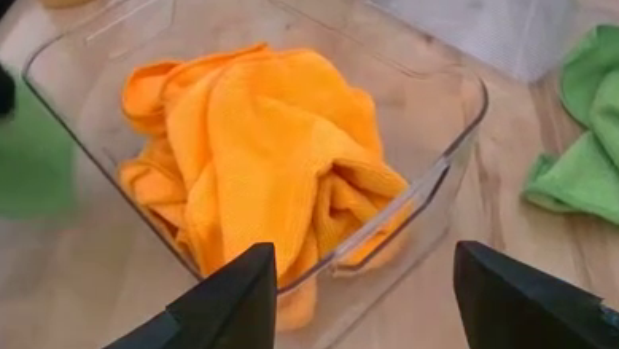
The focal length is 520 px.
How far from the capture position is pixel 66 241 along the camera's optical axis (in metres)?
0.368

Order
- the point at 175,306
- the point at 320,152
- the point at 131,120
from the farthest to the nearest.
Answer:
the point at 131,120 > the point at 320,152 > the point at 175,306

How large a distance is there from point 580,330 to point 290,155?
0.746ft

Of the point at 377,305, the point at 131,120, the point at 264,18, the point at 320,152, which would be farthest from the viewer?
the point at 264,18

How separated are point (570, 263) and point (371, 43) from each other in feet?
0.824

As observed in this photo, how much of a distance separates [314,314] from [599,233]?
0.593 feet

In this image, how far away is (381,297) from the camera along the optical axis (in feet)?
1.004

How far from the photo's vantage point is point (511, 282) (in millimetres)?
82

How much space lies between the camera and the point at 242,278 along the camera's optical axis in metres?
0.086

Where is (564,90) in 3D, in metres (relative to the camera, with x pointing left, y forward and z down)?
(-0.187, 0.376, -0.062)

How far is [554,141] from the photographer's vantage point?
36.1cm

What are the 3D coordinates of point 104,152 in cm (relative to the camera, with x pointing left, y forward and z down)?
(16.7, 42.2, -1.8)

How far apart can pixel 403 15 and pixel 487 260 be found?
417 millimetres

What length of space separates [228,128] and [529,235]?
0.638 feet

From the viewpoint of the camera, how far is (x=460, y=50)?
0.437 m

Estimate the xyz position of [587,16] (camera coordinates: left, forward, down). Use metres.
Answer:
(-0.238, 0.437, -0.135)

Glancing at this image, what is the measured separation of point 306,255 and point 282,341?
2.41 inches

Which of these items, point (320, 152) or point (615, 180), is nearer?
point (320, 152)

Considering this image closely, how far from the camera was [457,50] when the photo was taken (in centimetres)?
43.8

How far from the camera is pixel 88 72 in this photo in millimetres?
496

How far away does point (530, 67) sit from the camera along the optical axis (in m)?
0.397

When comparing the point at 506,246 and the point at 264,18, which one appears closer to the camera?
the point at 506,246
